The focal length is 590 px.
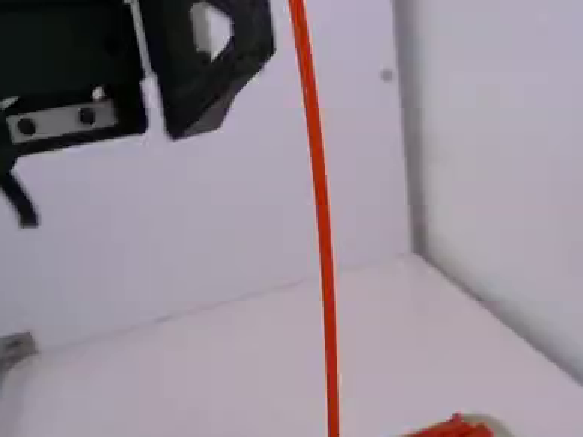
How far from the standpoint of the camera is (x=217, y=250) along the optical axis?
920mm

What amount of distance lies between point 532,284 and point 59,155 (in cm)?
64.4

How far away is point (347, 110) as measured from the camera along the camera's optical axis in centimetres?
91.9

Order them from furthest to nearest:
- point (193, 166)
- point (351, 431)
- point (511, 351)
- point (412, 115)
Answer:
point (412, 115), point (193, 166), point (511, 351), point (351, 431)

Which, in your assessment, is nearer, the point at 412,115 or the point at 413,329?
the point at 413,329

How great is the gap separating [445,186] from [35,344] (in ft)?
2.166

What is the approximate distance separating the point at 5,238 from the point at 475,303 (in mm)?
664

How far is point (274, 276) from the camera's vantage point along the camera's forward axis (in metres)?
0.960

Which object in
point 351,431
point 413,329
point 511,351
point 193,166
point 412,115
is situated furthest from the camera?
point 412,115

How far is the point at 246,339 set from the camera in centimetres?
83.3

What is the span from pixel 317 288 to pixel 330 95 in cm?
30.1

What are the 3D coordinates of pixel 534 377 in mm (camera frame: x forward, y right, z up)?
(664, 285, -186)

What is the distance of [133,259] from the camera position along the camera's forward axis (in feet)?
2.913

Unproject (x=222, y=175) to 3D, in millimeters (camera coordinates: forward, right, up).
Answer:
(890, -101, 62)

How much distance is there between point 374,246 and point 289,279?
0.155m

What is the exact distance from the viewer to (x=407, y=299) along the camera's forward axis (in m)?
0.876

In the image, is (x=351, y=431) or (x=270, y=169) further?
(x=270, y=169)

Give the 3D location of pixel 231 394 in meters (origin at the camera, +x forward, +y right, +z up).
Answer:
(0.720, -0.074, -0.216)

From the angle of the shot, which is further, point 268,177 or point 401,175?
point 401,175

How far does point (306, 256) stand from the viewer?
3.171 feet

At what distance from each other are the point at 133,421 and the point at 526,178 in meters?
0.556

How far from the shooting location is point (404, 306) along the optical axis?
85.8 centimetres

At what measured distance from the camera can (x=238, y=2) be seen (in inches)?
6.34
